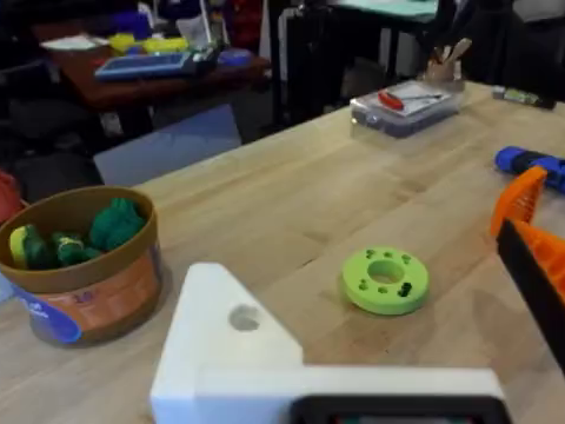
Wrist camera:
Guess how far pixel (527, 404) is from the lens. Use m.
0.330 metres
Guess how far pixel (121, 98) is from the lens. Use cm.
141.2 centimetres
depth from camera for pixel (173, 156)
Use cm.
167.9 centimetres
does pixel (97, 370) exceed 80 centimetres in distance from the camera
No
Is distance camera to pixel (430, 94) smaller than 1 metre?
Yes
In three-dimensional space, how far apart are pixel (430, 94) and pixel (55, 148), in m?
1.883 metres
